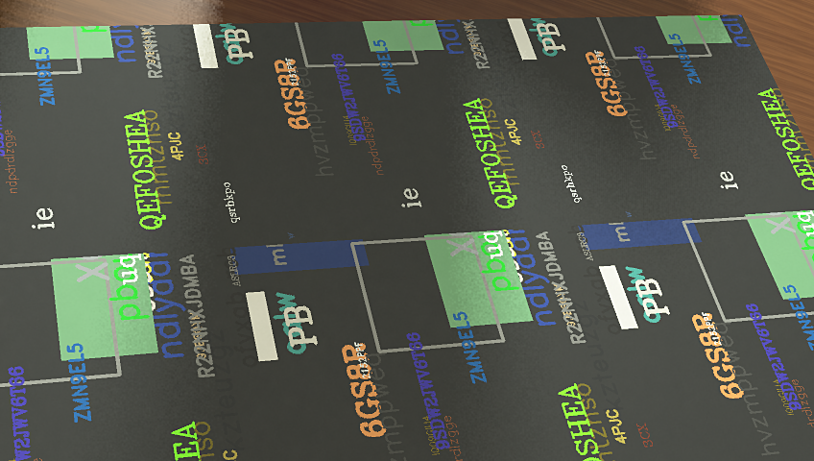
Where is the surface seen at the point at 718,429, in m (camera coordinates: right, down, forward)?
(0.076, 0.049, 0.349)

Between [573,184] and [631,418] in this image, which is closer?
[631,418]

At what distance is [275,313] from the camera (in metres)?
0.34

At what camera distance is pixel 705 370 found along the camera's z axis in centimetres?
35.9

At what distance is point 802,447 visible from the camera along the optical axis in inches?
13.81

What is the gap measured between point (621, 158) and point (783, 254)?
5.1cm

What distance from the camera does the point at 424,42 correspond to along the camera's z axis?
41.0 cm

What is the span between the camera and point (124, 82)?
0.38m

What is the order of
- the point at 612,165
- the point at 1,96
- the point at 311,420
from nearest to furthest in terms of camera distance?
the point at 311,420, the point at 1,96, the point at 612,165

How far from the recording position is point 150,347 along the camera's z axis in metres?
0.33

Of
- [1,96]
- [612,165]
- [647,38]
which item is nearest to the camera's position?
[1,96]

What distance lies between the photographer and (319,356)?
338 millimetres

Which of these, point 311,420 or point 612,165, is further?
point 612,165

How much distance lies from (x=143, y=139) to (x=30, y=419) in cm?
8.6

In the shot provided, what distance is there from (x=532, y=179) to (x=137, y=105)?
0.11m

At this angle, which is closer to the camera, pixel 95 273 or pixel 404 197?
pixel 95 273

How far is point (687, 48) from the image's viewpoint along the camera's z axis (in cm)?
43.2

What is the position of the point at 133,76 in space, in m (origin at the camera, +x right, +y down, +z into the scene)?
(-0.072, -0.041, 0.380)

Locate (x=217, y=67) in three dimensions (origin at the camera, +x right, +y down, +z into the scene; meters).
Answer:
(-0.051, -0.044, 0.388)

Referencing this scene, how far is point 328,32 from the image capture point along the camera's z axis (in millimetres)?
405

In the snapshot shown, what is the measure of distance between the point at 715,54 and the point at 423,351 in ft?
0.49

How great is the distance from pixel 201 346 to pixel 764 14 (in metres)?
0.24

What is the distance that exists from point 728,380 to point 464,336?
2.68 inches
